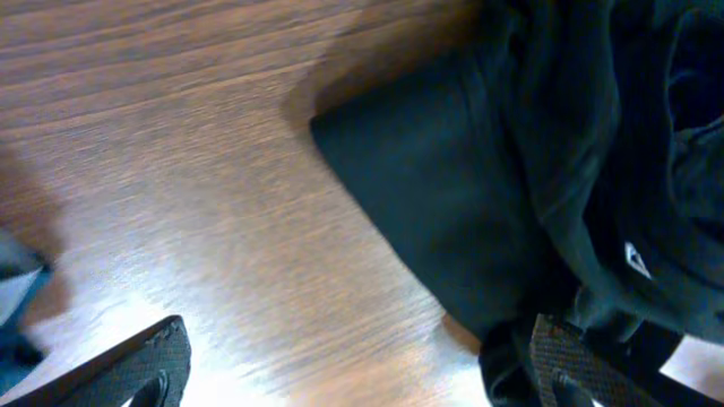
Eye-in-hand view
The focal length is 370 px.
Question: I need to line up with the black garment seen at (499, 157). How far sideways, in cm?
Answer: right: 6.0

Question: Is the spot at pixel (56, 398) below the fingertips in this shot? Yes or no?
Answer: yes

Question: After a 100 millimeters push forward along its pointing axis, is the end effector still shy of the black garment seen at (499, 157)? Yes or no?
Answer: no

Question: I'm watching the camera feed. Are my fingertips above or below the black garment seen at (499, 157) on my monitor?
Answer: below

